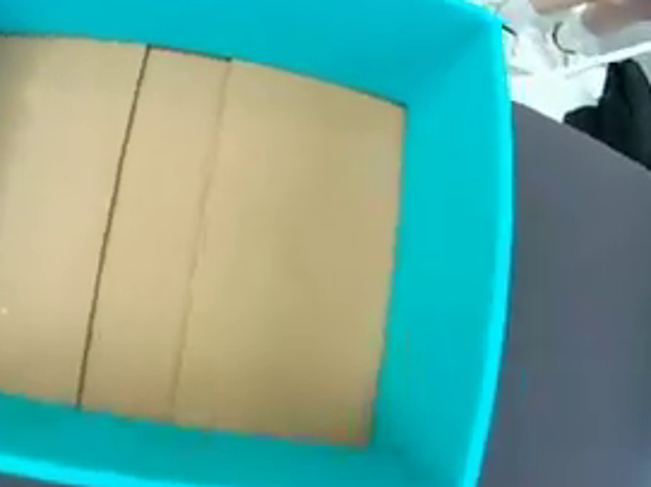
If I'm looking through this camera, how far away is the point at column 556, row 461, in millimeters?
Approximately 419 mm.
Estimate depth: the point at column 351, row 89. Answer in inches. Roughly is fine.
About 16 in from the camera.
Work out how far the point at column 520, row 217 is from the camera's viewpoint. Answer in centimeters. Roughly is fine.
44 cm.
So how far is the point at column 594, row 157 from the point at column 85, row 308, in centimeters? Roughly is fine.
About 51 cm apart.
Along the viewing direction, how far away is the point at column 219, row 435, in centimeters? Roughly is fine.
I'd say 31 cm.
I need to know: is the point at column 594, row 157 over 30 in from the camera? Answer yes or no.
No
